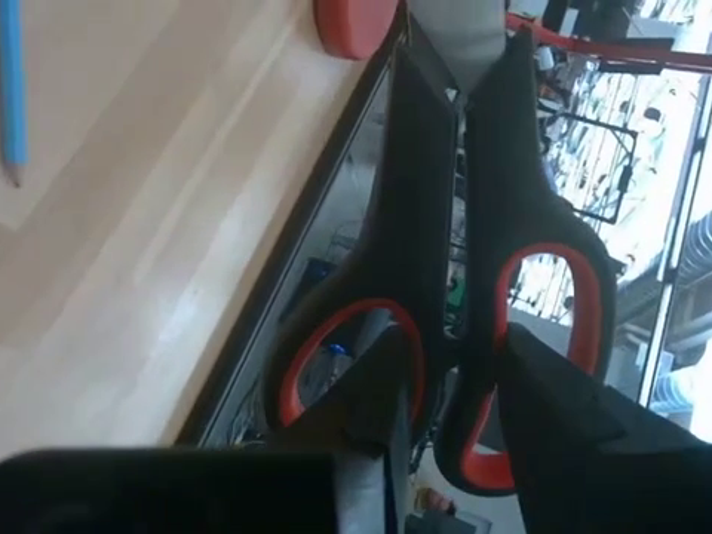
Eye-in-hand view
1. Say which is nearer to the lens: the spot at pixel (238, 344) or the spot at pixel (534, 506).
The spot at pixel (534, 506)
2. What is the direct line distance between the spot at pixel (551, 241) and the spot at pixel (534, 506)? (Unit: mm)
52 mm
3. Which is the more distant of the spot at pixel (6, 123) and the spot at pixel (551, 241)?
The spot at pixel (6, 123)
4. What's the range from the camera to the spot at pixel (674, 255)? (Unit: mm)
3664 mm
